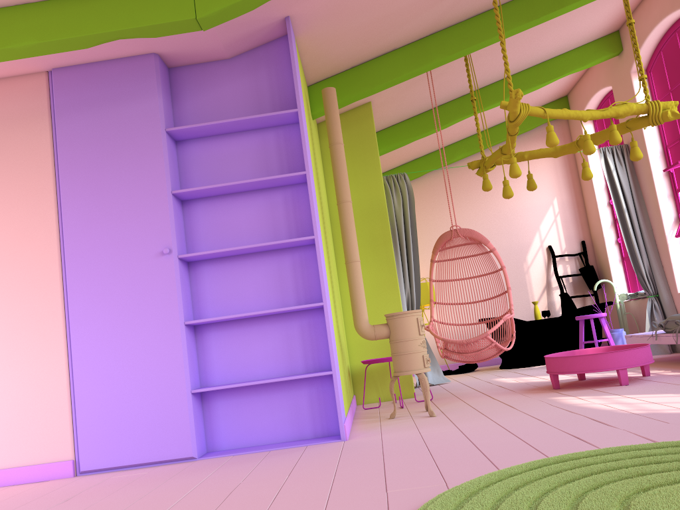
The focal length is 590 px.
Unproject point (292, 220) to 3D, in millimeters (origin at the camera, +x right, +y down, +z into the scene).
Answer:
(-353, -310, 4377)

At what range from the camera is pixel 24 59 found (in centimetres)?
419

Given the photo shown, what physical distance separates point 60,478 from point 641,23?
758 cm

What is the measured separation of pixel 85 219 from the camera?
4.20 metres

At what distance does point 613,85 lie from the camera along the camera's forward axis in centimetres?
793

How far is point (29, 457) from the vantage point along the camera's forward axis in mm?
4015

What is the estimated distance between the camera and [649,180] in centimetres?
733

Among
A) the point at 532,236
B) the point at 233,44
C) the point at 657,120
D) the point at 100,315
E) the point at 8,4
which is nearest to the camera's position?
the point at 8,4

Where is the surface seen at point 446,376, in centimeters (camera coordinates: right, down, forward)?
(152, 163, 839)

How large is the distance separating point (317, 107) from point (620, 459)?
413 centimetres

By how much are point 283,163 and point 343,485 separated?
8.28 feet

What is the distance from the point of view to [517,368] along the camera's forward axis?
7.95 metres

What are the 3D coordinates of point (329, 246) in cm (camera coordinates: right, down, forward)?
(-10, -14, 546)

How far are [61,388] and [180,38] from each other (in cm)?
259

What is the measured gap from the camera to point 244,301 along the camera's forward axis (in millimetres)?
4313

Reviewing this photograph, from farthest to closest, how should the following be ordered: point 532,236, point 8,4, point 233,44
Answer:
point 532,236
point 233,44
point 8,4

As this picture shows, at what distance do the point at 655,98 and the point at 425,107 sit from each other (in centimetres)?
284

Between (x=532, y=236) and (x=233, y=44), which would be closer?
(x=233, y=44)

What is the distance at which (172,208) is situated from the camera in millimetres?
4200

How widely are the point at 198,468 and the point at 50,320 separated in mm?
1526

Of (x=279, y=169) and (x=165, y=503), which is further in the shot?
(x=279, y=169)

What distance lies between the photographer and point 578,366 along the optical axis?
16.0 feet

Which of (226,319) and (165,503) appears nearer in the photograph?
(165,503)
